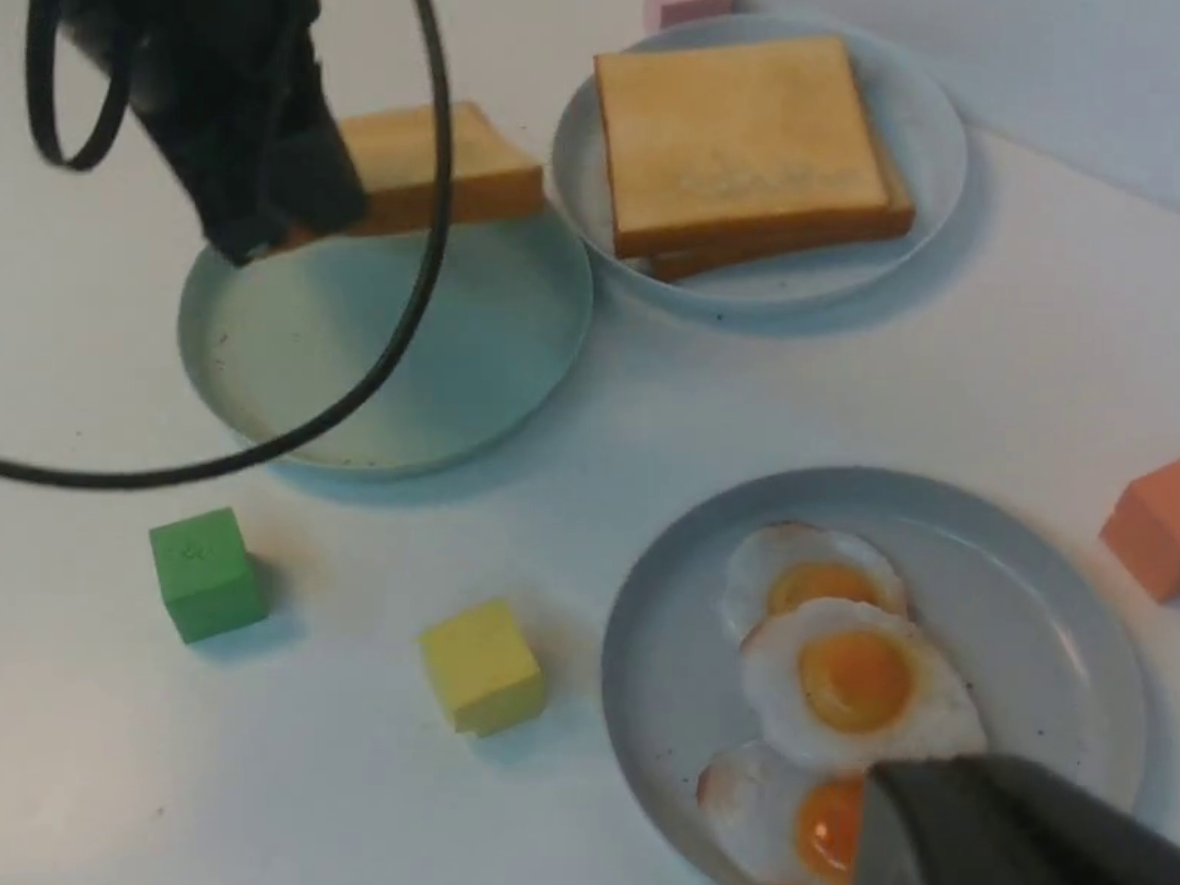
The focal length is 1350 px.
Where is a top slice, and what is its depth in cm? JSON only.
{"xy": [739, 151], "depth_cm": 59.9}
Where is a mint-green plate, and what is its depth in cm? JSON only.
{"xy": [289, 319], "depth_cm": 62.1}
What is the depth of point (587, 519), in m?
0.553
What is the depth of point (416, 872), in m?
0.483
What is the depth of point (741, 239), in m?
0.592
